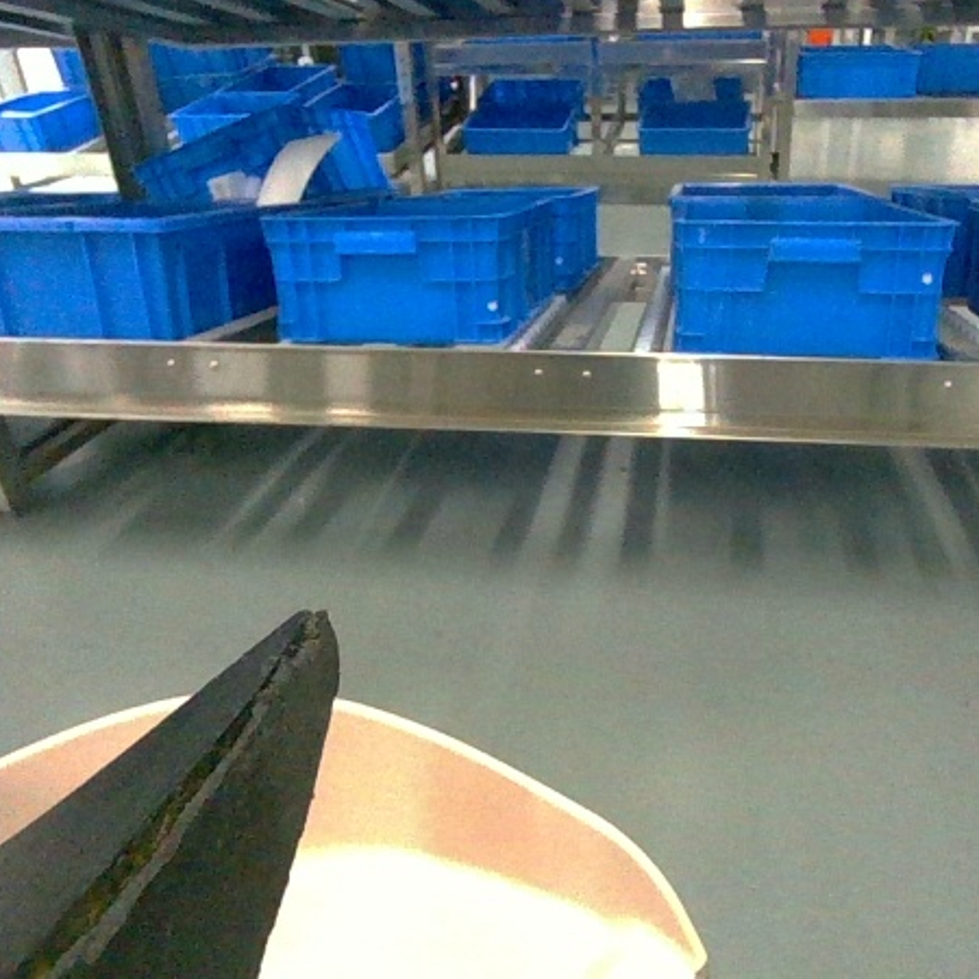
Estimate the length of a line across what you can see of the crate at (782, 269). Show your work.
Real size ≈ 31.2 cm
Edge pixels: (675, 266), (940, 274)
Size in the image = sqrt((940 - 675)^2 + (274 - 266)^2) = 265 px
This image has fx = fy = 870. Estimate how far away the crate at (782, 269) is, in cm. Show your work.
Distance from the camera = focal length * real size / size in the image = 870 * 31.2 / 265 = 102.4 cm
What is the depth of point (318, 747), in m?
0.098
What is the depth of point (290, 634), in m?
0.096
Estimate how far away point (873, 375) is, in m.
1.016
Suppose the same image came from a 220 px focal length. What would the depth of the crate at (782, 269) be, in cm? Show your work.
Distance from the camera = focal length * real size / size in the image = 220 * 31.2 / 265 = 25.9 cm
